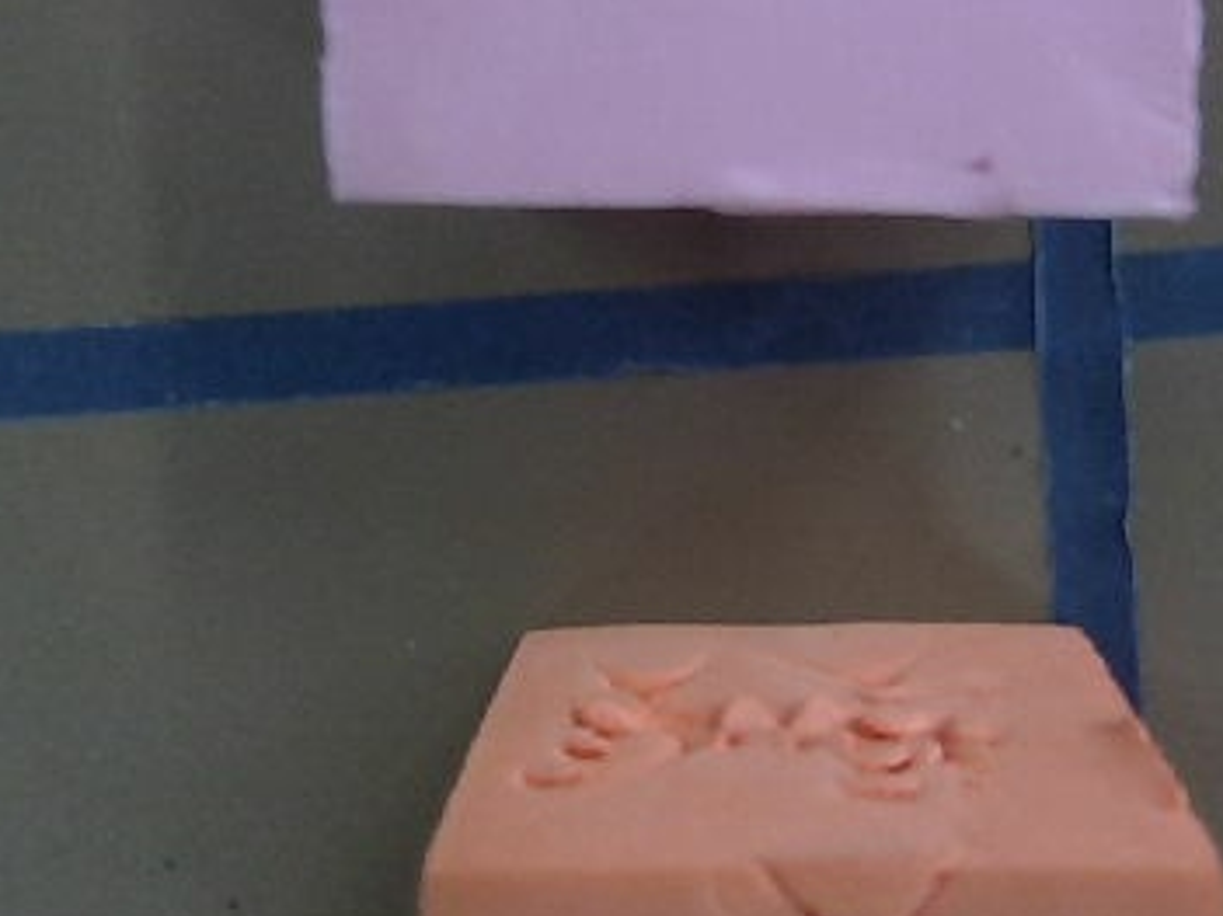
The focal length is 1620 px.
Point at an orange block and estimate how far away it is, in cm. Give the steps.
Pixel: (876, 862)
Endpoints: (430, 863), (1217, 863)
Span in pixels = 1217 - 430 = 787 px
True span ≈ 6.1 cm
Depth = focal length × true span / span in pixels = 1620 × 6.1 / 787 = 12.6 cm
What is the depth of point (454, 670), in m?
0.180
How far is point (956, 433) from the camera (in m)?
0.178
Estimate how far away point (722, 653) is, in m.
0.172
